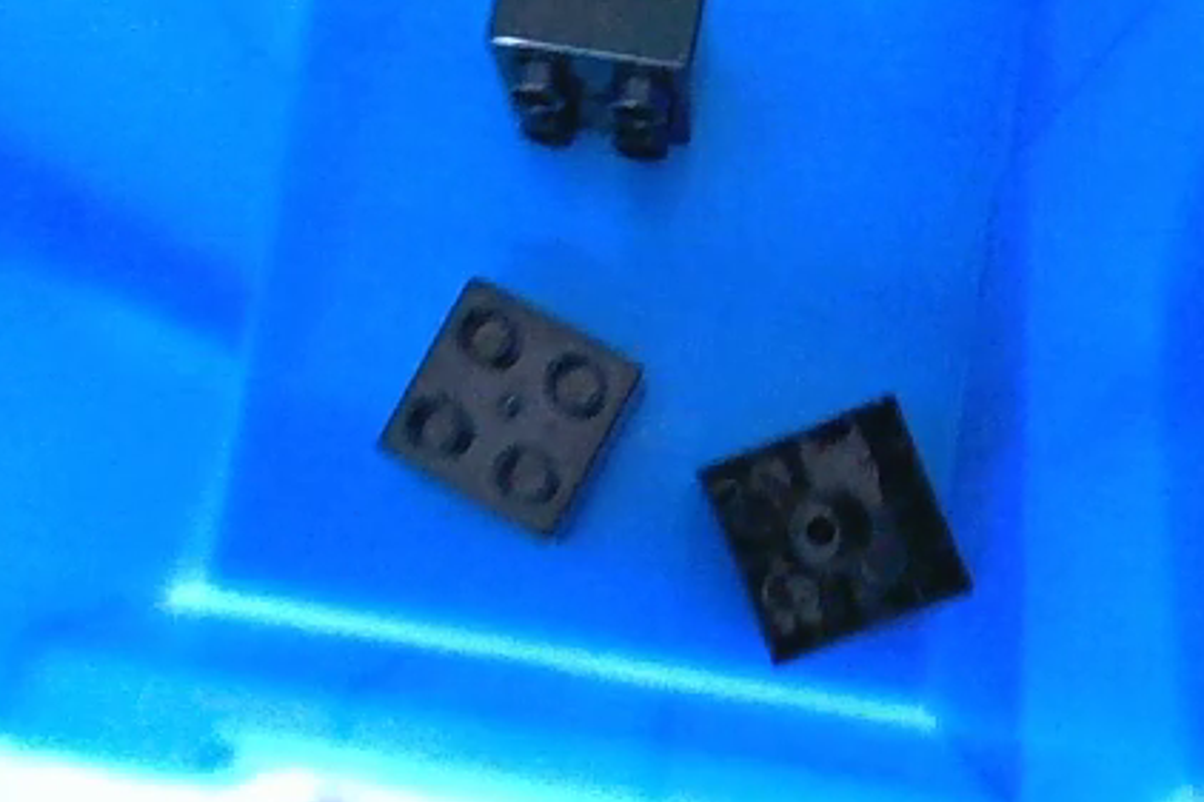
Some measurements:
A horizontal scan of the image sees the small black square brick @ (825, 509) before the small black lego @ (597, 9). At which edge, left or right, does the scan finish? left
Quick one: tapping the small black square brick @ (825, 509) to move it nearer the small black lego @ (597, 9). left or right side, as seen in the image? right
